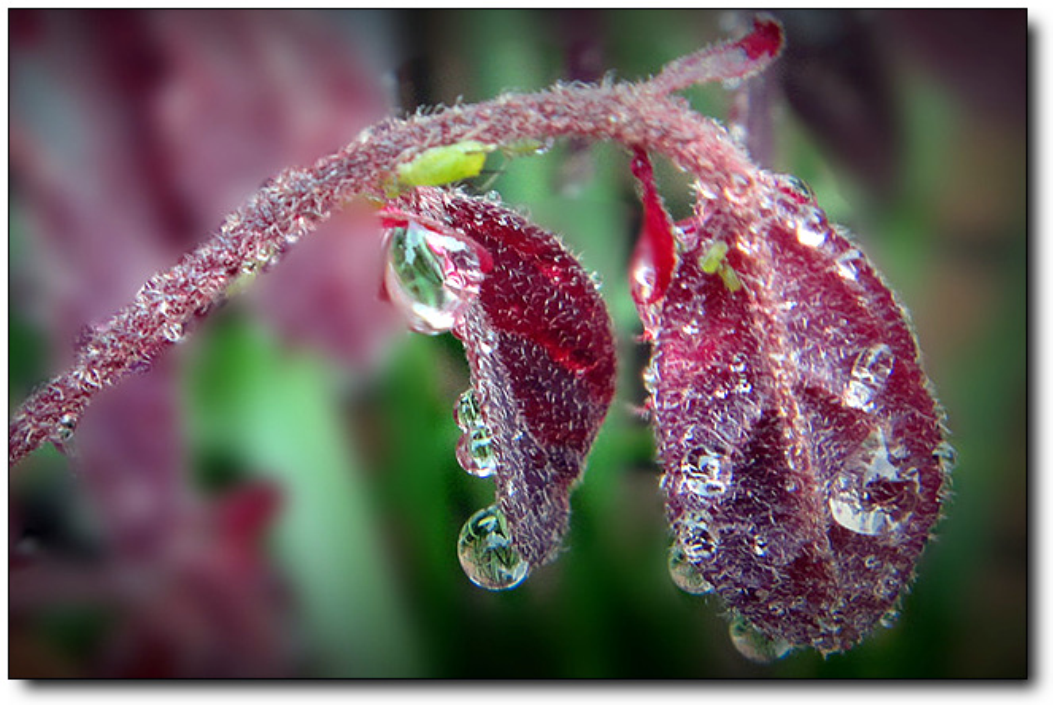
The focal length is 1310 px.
How far from the camera would you say the clear water bead at (431, 277) is in cm? Leave out the unit.
Answer: 3.5
How far away from the viewer does the drooping leaf at (790, 423) sit in cm? Leave out the unit.
Answer: 3.3
The reddish stem at (358, 180) is how far from the camera in cm? Leave out the unit.
Answer: 3.2
